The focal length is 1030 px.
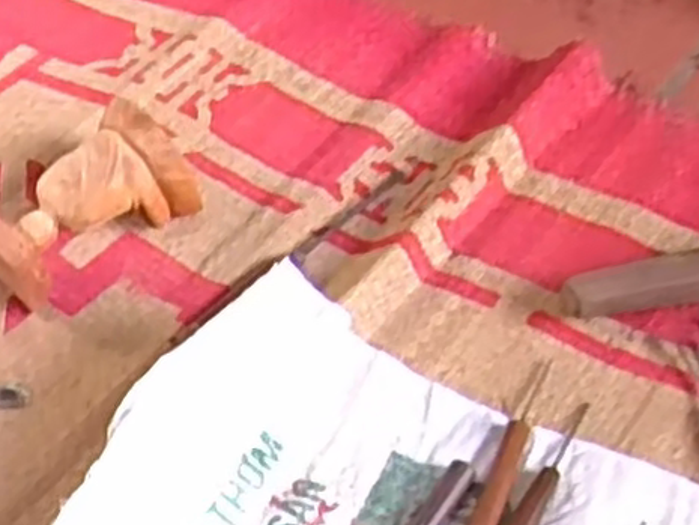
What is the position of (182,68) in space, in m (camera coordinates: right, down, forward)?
(-0.160, -0.184, 0.995)

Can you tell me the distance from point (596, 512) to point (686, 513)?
0.184ft

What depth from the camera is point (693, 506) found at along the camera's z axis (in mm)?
699

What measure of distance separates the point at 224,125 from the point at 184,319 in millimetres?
230

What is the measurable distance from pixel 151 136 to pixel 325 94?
0.691ft

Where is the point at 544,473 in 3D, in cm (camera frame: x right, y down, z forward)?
(13.0, 14.2, 70.8)

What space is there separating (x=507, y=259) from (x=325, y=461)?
0.807ft

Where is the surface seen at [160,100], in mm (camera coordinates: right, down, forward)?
(-178, -152, 972)

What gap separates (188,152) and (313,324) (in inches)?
10.92

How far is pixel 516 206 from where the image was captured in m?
0.875

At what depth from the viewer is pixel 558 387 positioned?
76.6 centimetres

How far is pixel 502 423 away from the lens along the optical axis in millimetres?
733

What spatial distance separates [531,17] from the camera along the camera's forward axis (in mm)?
1025

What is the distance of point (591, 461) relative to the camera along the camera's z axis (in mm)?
717

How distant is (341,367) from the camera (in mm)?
730

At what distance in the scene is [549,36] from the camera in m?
1.005

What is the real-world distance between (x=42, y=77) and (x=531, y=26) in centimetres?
46.1

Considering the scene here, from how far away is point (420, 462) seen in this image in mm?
717
